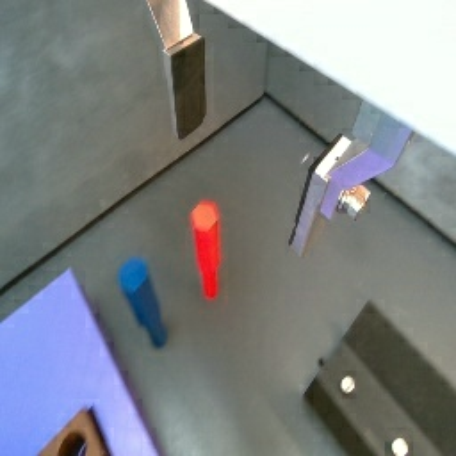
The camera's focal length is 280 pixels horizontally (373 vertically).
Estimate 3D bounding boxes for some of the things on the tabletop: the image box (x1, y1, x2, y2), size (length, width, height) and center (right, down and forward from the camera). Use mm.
1. blue peg: [118, 258, 167, 347], [21, 19, 100], [-69, 57, 243] mm

